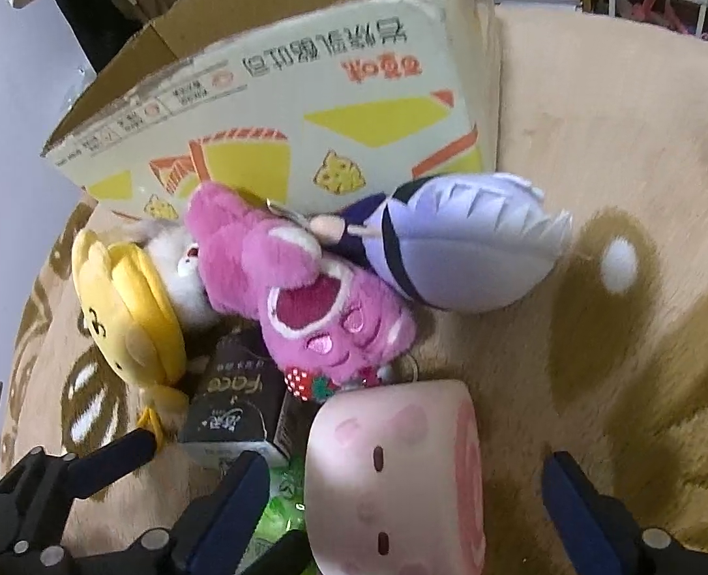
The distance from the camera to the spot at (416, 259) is 126 mm.
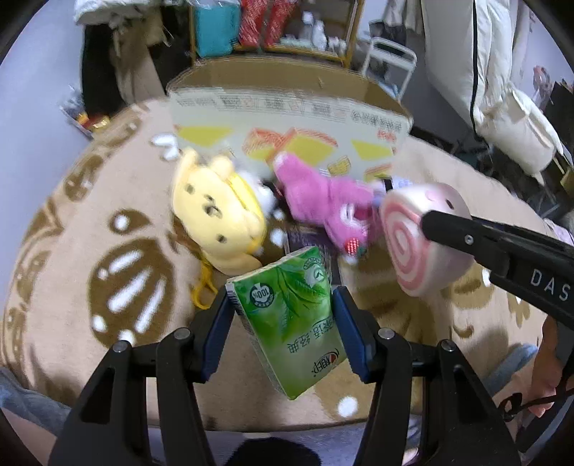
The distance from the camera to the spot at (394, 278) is 215 mm.
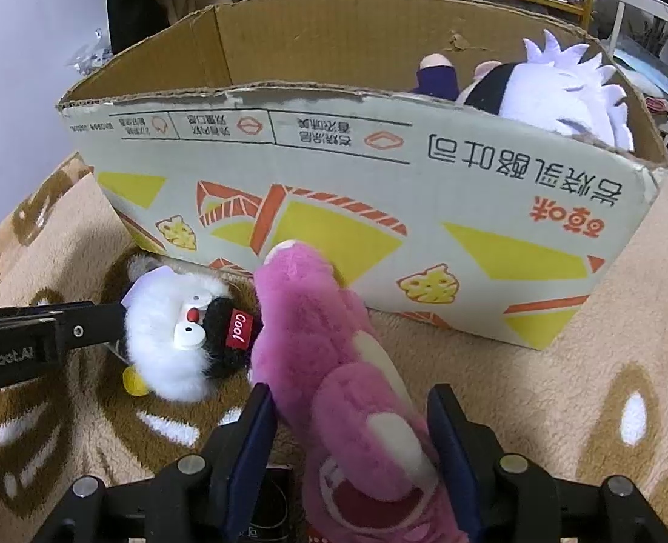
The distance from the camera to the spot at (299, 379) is 103 mm.
